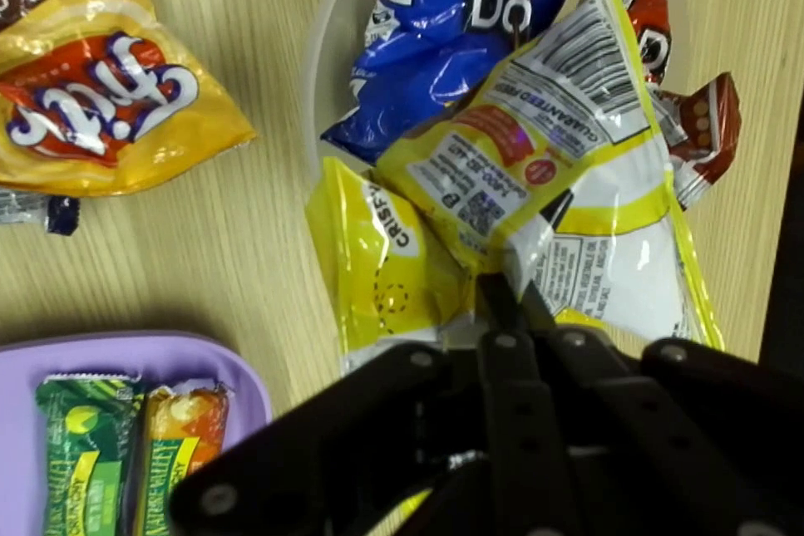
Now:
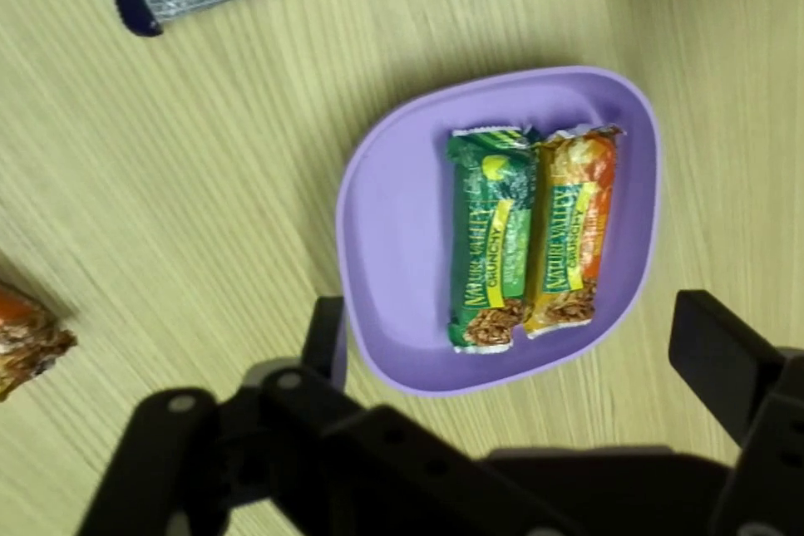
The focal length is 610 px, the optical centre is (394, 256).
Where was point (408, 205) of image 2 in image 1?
out of view
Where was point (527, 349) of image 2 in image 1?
out of view
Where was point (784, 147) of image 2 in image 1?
hidden
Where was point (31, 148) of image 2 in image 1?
out of view
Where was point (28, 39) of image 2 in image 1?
out of view
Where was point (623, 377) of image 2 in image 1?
out of view
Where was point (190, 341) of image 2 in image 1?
out of view
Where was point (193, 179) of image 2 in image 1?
out of view
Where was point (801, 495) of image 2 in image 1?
on the gripper
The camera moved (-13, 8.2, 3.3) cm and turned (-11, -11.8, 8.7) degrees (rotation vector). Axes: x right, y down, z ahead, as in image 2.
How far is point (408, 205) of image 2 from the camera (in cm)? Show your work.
Match in image 1: out of view, so can't triangulate
Estimated depth ≈ 33.2 cm
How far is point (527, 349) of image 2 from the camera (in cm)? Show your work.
Match in image 1: out of view, so can't triangulate
Estimated depth ≈ 38.2 cm
